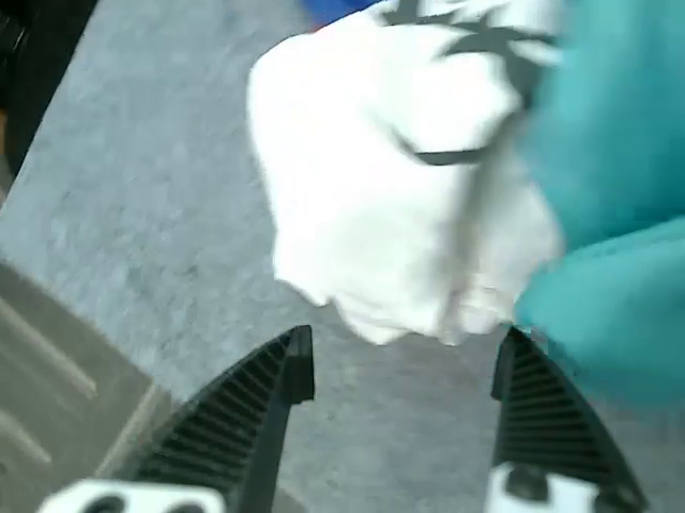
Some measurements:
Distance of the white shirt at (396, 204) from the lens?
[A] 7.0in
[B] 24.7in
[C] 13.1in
A
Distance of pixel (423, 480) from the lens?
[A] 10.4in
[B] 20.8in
A
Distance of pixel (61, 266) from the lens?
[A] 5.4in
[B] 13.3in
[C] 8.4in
B
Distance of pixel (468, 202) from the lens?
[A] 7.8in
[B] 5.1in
A
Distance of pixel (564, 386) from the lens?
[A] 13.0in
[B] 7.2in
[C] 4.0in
C
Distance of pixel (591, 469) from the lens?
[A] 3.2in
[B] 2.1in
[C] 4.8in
A
